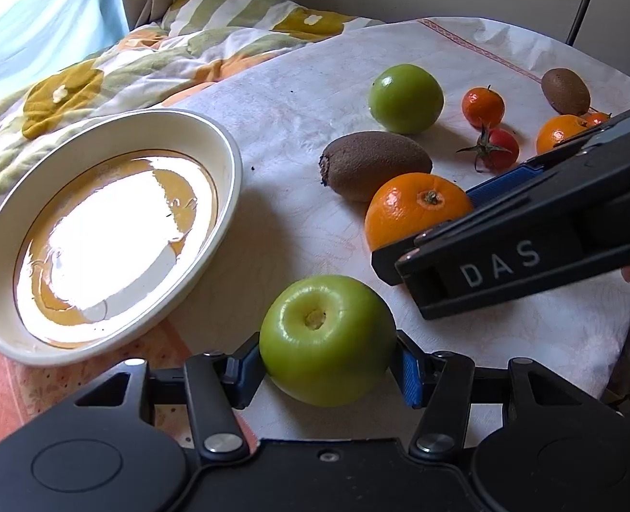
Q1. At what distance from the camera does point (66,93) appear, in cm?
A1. 66.0

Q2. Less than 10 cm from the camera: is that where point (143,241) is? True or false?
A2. false

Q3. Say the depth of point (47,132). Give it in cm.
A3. 62.7

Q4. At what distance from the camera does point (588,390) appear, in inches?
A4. 5.4

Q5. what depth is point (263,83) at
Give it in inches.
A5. 12.5

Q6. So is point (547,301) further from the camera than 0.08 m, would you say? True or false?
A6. true

